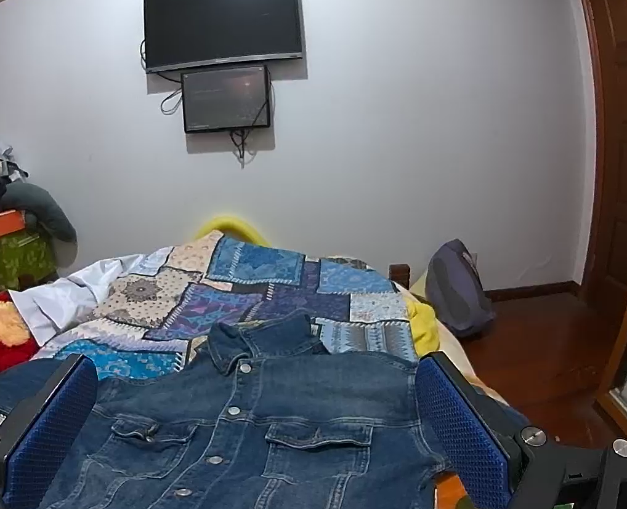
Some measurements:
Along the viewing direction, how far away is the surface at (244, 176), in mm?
Around 1783 mm.
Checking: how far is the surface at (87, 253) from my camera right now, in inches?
Estimated at 71.8 in.
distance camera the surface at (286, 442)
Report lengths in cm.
Close to 44.5 cm.
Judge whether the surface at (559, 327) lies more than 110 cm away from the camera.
yes
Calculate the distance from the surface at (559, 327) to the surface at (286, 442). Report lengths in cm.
Estimated: 190.0 cm.
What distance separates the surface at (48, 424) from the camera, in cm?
Maybe 6.7 cm.
